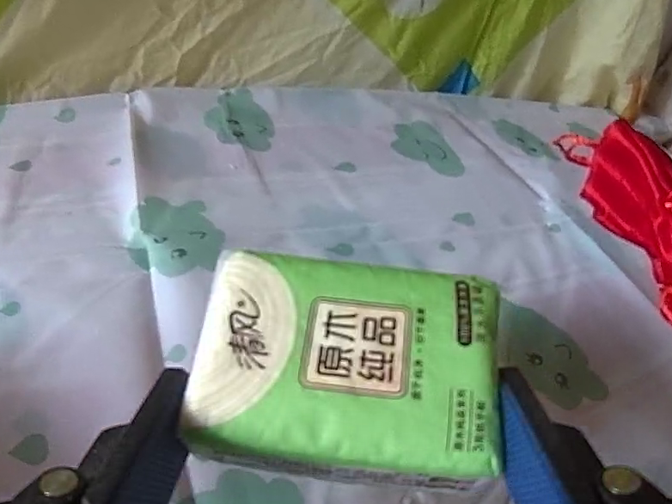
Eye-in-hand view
Not the length, the width: how wide is the green tissue pack at (323,366)?

6 cm

How far back from the lens is the green tissue pack at (323,366)?

11 cm

